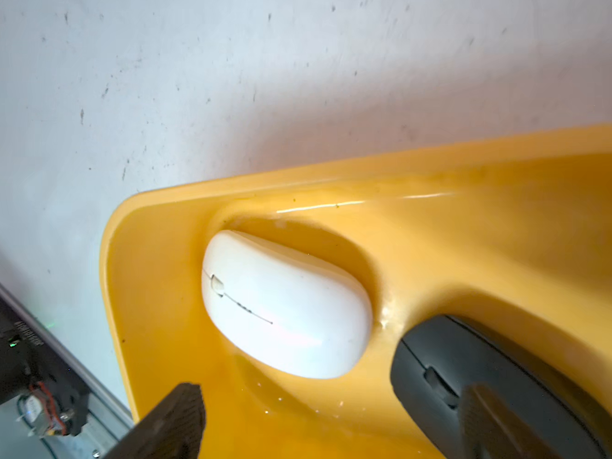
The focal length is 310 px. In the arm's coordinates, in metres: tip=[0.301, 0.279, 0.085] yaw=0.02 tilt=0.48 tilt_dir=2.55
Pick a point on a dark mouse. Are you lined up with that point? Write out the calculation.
Dark mouse: at (451, 356)
Where the gripper would land: (400, 303)
Error right in the picture ≈ 0.028 m
Error up in the picture ≈ -0.012 m
Picture right, in the arm's axes = (cos(yaw), sin(yaw)) = (cos(0.02), sin(0.02)) = (1.000, 0.020)
Picture up, in the arm's axes = (-sin(yaw), cos(yaw)) = (-0.020, 1.000)
Move = error right × picture right + error up × picture up = 0.028 × (1.000, 0.020) + (-0.012) × (-0.020, 1.000) = (0.028, -0.011) m
Goal = tip + move = (0.301, 0.279) + (0.028, -0.011) = (0.329, 0.268) m
Distance to move = √(0.028² + (-0.011)²) = 0.030 m
Lined up (within 0.02 m)? 0.030 ≥ 0.02, so no
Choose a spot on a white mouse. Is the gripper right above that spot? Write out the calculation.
White mouse: at (285, 304)
Where the gripper would land: (400, 303)
Error right in the picture ≈ -0.050 m
Error up in the picture ≈ 0.003 m
Picture right, in the arm's axes = (cos(yaw), sin(yaw)) = (cos(0.02), sin(0.02)) = (1.000, 0.020)
Picture up, in the arm's axes = (-sin(yaw), cos(yaw)) = (-0.020, 1.000)
Move = error right × picture right + error up × picture up = -0.050 × (1.000, 0.020) + 0.003 × (-0.020, 1.000) = (-0.050, 0.002) m
Goal = tip + move = (0.301, 0.279) + (-0.050, 0.002) = (0.251, 0.281) m
Distance to move = √((-0.050)² + 0.002²) = 0.050 m
Lined up (within 0.02 m)? 0.050 ≥ 0.02, so no
